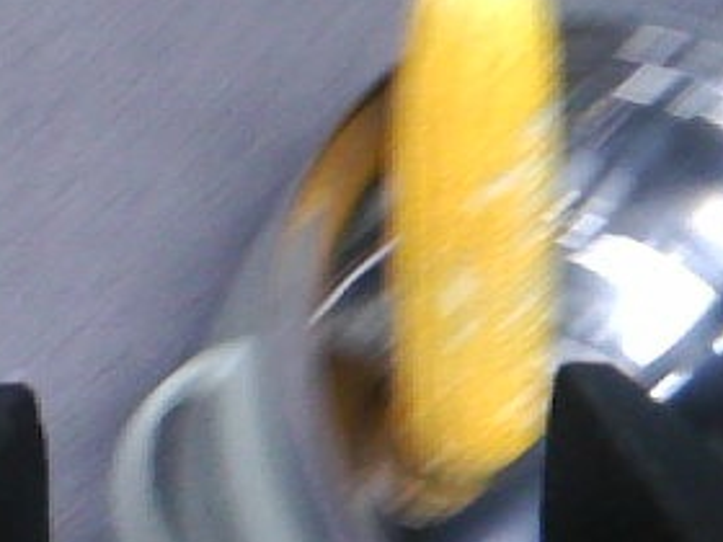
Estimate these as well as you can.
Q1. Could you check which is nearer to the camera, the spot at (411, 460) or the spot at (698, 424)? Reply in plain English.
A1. The spot at (411, 460), by the look of it.

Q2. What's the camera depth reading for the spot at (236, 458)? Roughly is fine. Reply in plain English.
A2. About 0.32 meters.

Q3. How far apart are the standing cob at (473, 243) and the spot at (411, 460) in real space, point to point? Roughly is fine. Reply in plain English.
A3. About 0.08 meters apart.

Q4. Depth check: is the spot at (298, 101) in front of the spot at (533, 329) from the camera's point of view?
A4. nope

